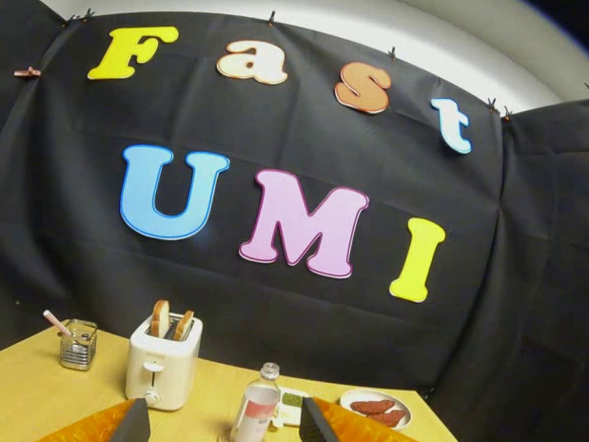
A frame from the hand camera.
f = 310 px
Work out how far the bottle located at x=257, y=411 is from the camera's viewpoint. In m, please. approximately 0.400 meters
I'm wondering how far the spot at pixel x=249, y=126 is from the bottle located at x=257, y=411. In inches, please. approximately 34.8 inches
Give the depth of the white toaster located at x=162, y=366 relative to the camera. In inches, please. approximately 17.5 inches
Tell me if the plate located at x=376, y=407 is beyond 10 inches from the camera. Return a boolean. true
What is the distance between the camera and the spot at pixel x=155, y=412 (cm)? approximately 43.2 centimeters
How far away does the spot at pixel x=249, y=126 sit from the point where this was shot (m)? approximately 0.949 meters
